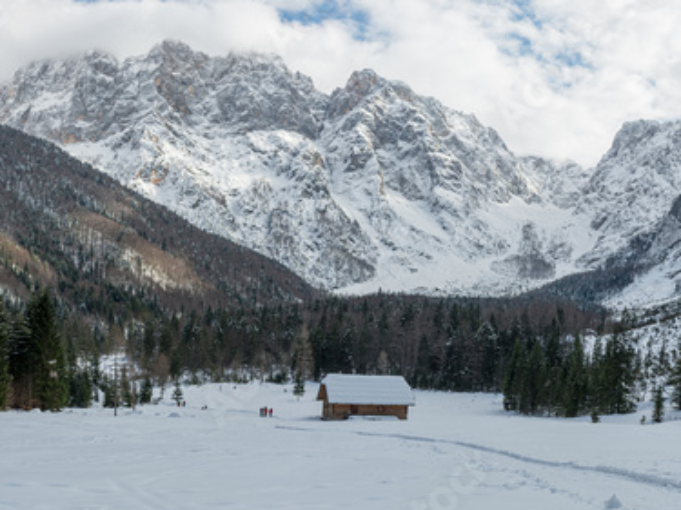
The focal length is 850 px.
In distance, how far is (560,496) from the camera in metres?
20.3

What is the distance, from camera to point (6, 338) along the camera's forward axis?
2711 inches

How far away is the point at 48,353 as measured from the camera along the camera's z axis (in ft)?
229

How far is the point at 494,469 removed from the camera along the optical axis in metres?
28.0

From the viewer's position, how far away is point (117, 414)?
6655 cm

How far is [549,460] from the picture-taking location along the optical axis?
29.8 m

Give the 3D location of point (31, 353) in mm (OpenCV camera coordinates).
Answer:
(-22864, 7341, 70136)

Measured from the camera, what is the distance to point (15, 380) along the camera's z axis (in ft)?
231

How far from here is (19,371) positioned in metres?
70.4

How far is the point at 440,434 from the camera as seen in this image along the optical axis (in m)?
50.3
